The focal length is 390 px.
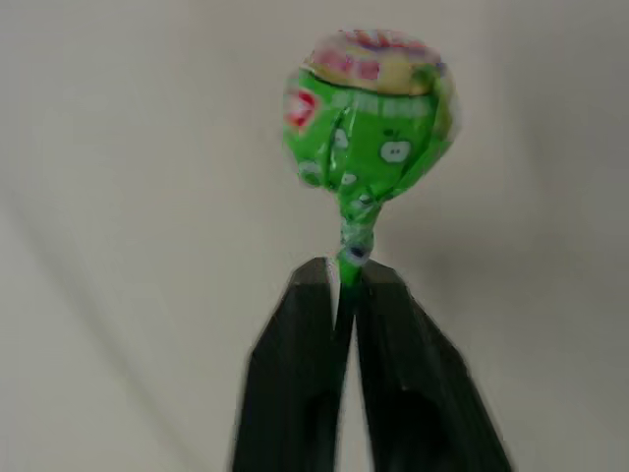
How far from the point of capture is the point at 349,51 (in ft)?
0.228

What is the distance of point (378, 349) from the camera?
2.65 inches

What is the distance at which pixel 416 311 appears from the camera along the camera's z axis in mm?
74

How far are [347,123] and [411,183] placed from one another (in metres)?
0.018

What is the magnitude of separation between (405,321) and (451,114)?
0.040 meters

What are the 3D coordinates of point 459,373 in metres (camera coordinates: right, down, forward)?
(0.024, 0.023, 0.065)

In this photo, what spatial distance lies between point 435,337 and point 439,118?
1.57 inches

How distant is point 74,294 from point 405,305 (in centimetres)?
21.0

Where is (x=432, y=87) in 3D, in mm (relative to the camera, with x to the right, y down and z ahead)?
(21, -27, 69)

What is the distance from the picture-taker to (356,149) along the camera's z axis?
71 mm

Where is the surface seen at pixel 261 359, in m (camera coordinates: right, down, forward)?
(-0.009, 0.021, 0.066)

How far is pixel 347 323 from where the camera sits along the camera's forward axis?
0.287 ft

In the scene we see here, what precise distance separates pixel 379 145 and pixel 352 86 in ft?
0.037

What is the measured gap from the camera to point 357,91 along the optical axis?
0.068 meters

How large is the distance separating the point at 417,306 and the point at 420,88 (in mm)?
41

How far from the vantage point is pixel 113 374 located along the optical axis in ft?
0.713

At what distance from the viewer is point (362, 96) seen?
0.221ft

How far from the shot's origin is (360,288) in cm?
8.3
